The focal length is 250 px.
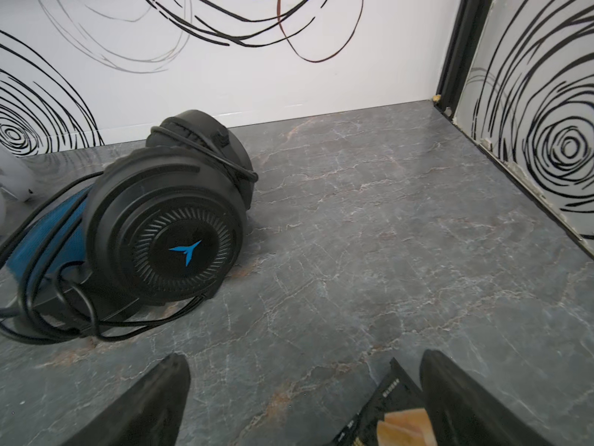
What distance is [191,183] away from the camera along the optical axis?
0.153 meters

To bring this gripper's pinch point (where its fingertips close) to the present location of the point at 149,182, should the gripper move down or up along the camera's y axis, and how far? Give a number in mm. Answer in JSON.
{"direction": "up", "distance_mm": 72}

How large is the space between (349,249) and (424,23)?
1.185 feet

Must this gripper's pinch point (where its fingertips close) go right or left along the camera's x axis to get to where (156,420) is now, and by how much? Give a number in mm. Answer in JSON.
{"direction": "left", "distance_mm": 44}

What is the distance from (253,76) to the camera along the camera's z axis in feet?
1.325

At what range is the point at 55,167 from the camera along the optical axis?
1.272ft

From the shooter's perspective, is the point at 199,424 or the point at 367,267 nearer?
the point at 199,424

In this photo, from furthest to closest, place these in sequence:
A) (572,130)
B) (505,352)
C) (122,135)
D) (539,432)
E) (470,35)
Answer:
1. (122,135)
2. (470,35)
3. (572,130)
4. (505,352)
5. (539,432)

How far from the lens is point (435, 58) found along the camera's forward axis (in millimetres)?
394

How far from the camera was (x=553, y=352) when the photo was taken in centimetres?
15.4

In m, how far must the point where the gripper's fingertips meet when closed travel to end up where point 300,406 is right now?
0.080

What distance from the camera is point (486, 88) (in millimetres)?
360

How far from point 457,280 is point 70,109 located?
0.603 meters

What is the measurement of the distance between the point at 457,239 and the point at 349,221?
0.097 metres

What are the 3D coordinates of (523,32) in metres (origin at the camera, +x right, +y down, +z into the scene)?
(0.276, -0.217, 0.294)

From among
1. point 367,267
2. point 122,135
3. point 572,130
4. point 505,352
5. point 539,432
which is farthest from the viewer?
point 122,135

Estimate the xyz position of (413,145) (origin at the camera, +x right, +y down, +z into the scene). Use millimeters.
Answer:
(154, -95, 322)

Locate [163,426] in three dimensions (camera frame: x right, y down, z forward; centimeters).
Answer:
(-4.3, 6.1, 8.1)

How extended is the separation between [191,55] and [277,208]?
288mm

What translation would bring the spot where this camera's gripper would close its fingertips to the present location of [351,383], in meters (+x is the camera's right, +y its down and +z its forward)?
(0.033, 0.045, 0.063)

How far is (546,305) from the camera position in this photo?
17.3 cm

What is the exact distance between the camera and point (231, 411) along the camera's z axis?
0.156 meters

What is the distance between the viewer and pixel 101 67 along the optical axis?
1.284 feet

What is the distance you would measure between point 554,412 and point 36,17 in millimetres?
659

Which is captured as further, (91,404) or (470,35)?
(470,35)

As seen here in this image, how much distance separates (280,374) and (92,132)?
518 mm

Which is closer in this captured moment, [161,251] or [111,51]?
[161,251]
